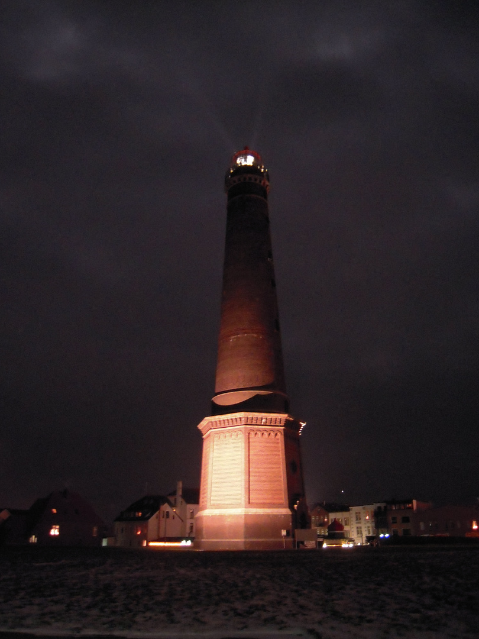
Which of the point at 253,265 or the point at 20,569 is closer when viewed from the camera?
the point at 20,569

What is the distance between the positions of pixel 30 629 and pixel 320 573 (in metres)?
6.12

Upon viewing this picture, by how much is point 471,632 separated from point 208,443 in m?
25.0

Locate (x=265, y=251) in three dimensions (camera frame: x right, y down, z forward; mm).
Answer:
(1799, -4669, 34156)

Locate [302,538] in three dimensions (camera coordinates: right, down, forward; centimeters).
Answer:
(342, 1190, 2712)

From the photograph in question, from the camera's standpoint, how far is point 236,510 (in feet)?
87.2

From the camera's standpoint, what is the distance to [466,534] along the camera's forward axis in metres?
54.9

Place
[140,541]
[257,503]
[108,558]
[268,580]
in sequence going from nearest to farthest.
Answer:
1. [268,580]
2. [108,558]
3. [257,503]
4. [140,541]

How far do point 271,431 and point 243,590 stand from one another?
2027 centimetres

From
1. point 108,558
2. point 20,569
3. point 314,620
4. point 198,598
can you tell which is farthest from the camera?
point 108,558

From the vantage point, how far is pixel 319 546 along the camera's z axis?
28.7m

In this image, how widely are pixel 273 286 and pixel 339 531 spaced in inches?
716

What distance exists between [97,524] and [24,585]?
59284 millimetres

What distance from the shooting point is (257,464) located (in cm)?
2733

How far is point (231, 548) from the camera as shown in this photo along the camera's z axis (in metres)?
25.9

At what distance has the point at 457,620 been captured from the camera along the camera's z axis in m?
5.91

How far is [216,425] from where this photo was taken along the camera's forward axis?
94.8ft

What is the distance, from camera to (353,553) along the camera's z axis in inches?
688

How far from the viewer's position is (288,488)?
2772 cm

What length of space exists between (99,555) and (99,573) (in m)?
8.32

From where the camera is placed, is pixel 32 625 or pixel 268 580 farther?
pixel 268 580

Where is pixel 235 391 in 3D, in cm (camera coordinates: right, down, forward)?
(-23, 434, 2995)

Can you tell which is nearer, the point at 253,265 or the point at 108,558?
the point at 108,558
